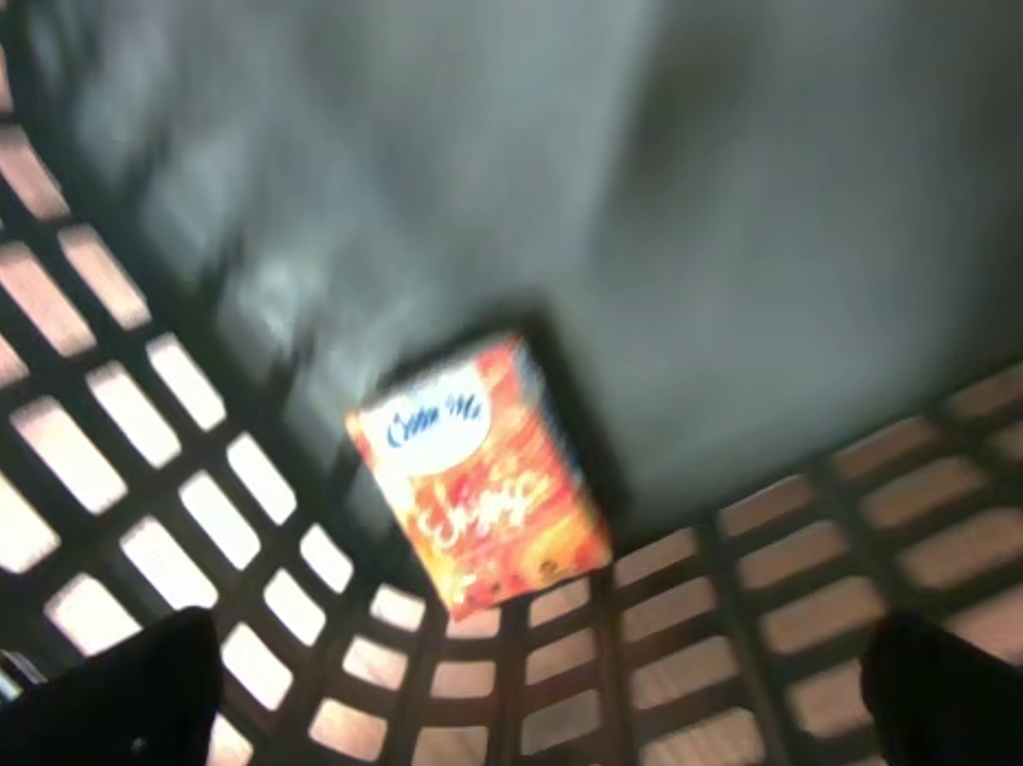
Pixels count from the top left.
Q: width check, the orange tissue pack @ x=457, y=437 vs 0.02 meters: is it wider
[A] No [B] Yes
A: B
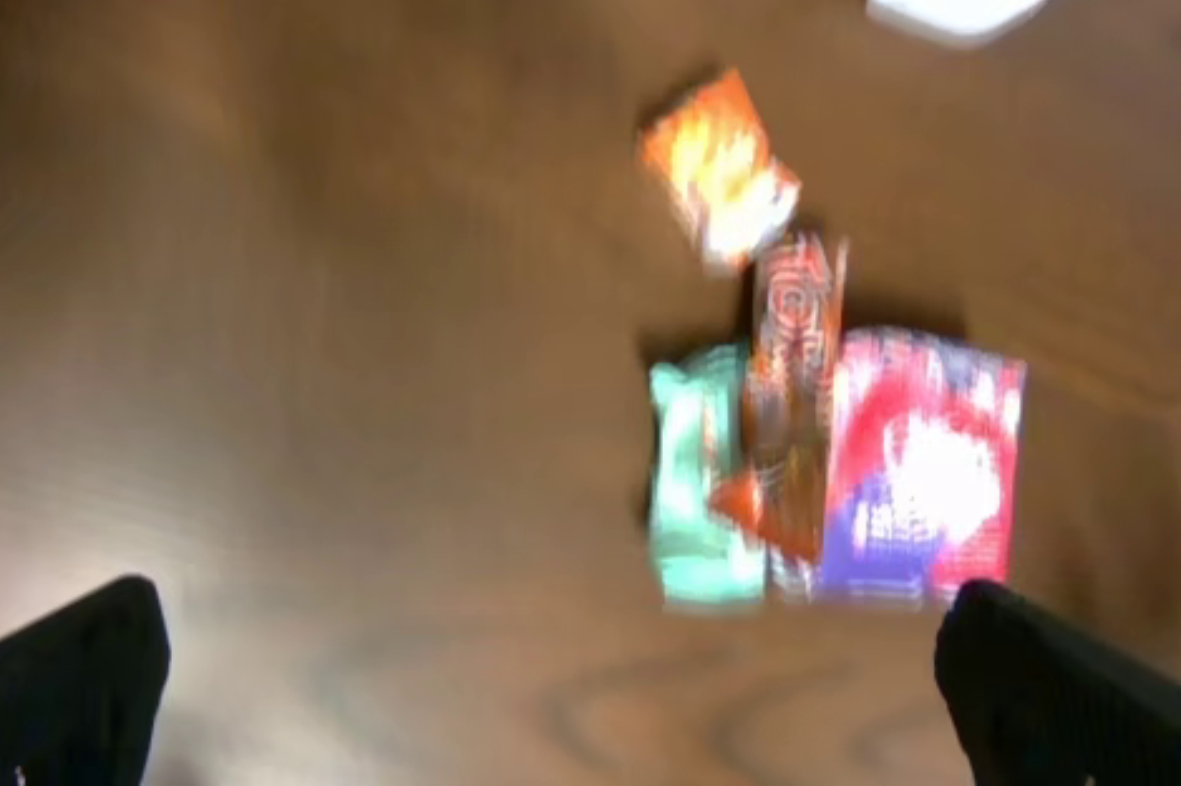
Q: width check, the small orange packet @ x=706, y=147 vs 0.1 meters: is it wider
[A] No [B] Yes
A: A
